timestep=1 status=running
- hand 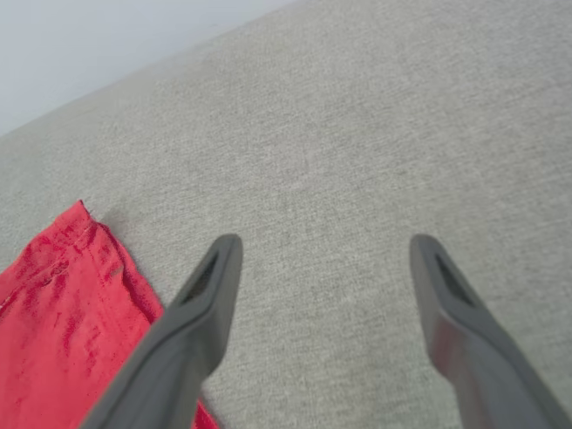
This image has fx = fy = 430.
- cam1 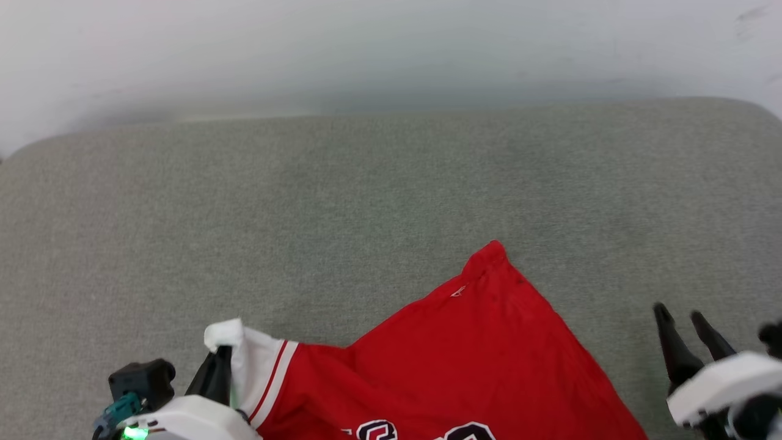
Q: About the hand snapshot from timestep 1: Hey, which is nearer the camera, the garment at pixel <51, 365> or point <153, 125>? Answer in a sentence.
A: That would be the garment at pixel <51, 365>.
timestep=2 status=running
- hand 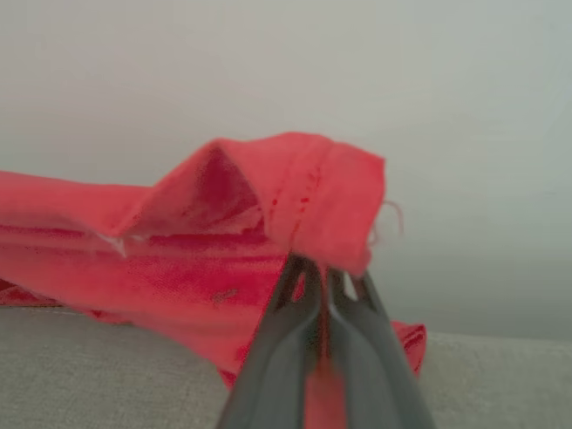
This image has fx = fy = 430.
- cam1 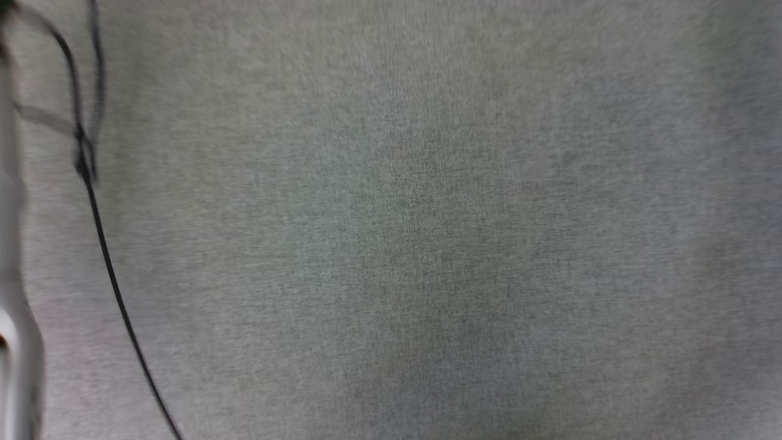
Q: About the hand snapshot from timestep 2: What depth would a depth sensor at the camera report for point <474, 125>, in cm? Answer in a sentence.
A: Its depth is about 27.7 cm.
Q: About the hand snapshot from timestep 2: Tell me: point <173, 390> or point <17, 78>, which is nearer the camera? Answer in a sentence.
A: It looks like point <173, 390> is nearer.
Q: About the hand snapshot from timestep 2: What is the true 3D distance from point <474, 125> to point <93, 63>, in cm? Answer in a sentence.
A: I get 26.1 cm.
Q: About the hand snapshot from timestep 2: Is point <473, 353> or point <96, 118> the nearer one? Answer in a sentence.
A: The closer one is point <473, 353>.
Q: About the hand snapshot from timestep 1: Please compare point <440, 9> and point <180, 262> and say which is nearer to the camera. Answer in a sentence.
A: That would be point <180, 262>.
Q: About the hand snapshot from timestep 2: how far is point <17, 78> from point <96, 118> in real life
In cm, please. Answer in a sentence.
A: My estimate is 5.9 cm.
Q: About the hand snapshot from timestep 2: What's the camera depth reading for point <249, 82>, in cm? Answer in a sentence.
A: I'd say 28.6 cm.
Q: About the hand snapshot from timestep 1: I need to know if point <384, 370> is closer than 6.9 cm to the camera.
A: no
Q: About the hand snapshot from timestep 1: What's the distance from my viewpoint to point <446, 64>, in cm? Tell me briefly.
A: About 22.6 cm.
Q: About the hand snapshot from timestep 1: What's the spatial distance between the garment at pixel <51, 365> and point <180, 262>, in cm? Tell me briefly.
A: Somewhere around 7.8 cm.
